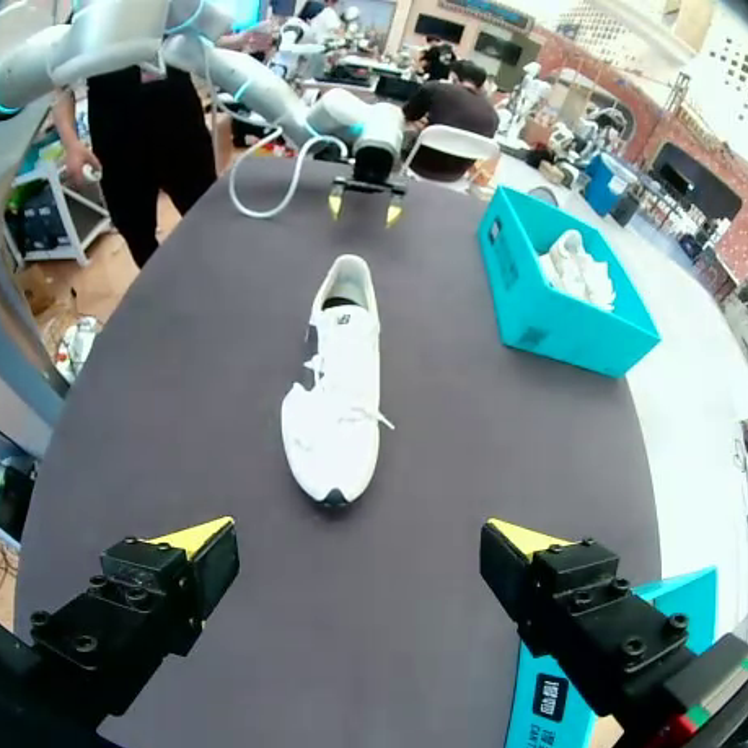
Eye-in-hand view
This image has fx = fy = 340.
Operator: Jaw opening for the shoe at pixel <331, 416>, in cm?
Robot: About 9.7 cm.
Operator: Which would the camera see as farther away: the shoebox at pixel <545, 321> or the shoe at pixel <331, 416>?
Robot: The shoebox.
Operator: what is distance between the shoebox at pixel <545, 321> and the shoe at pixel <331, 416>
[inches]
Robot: About 14.5 in.
